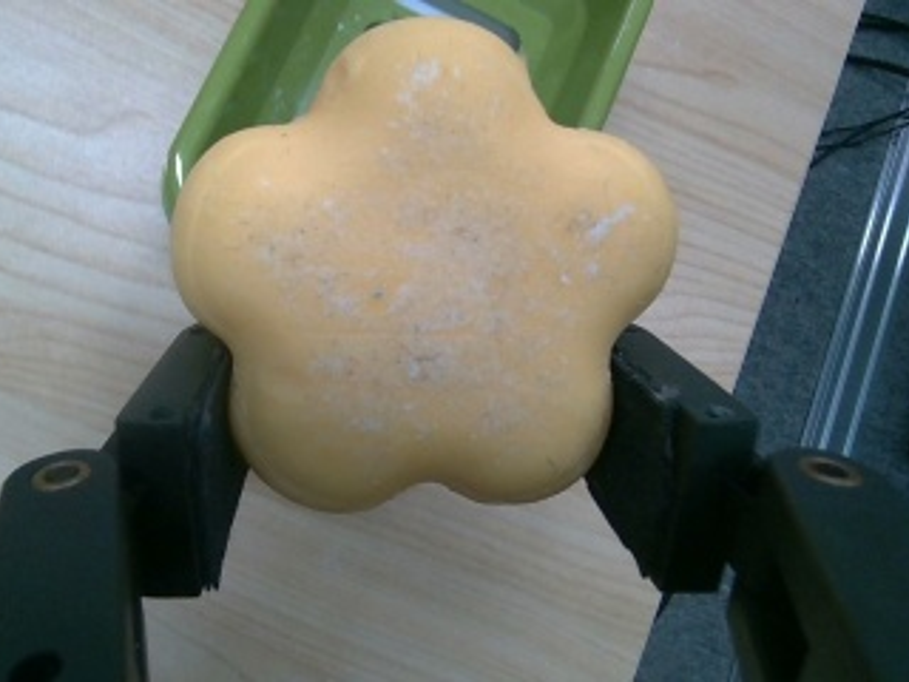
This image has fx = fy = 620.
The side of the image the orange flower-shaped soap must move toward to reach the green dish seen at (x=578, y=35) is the right.
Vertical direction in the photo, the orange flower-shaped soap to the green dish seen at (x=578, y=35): up.
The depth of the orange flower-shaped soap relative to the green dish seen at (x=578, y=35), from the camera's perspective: closer.
